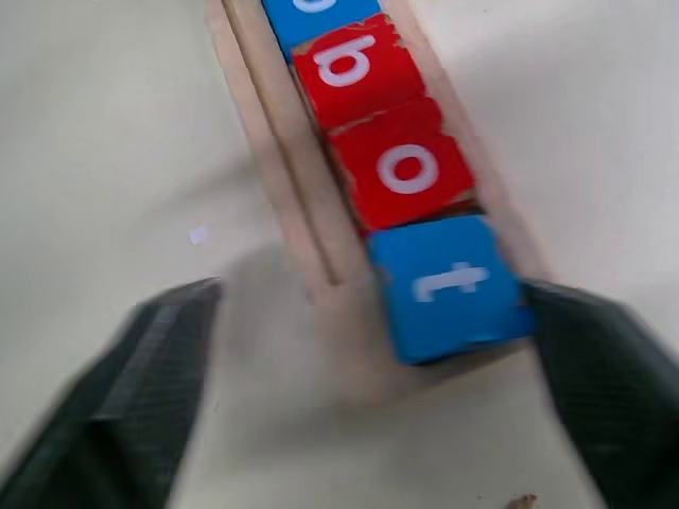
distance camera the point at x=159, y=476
66 millimeters
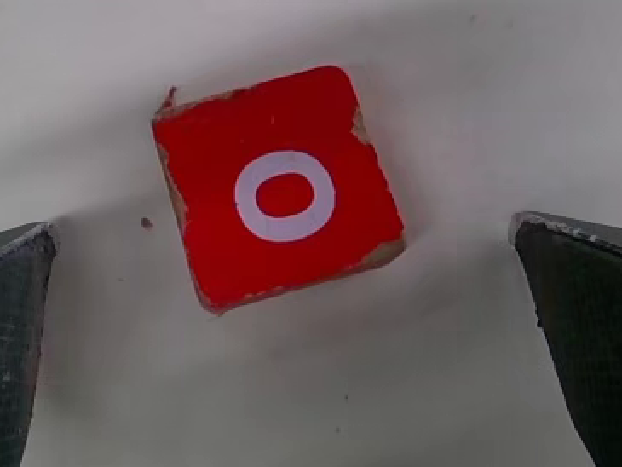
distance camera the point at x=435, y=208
112 millimeters
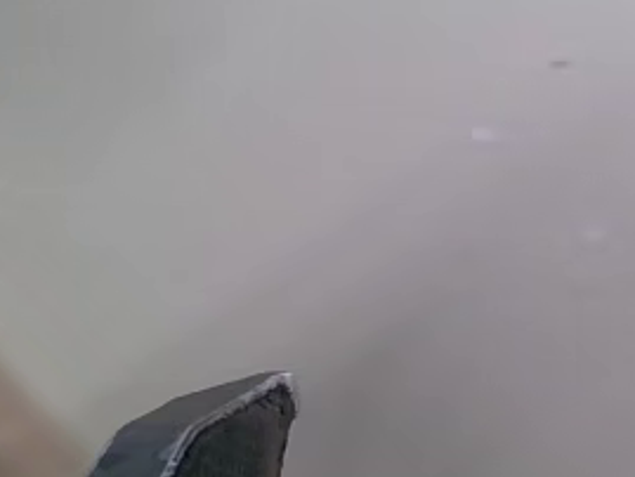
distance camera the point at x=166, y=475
73 millimeters
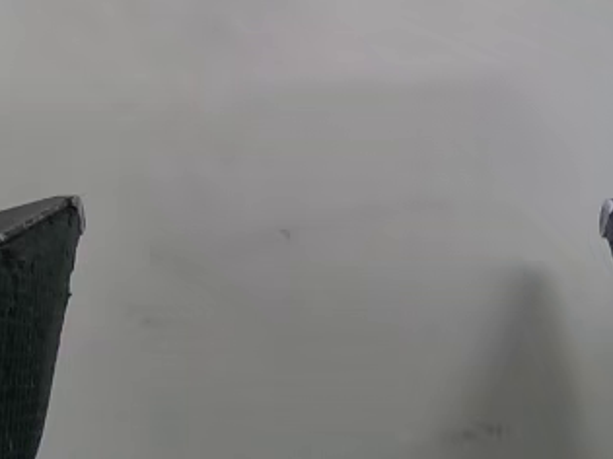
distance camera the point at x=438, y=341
116 millimeters
